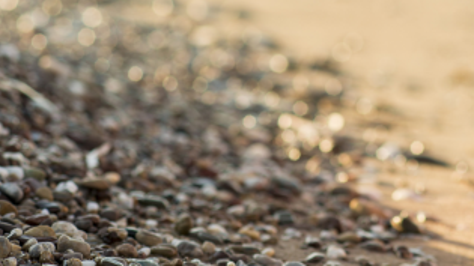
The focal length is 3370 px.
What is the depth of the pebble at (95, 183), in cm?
221.7
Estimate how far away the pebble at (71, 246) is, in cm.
211.4
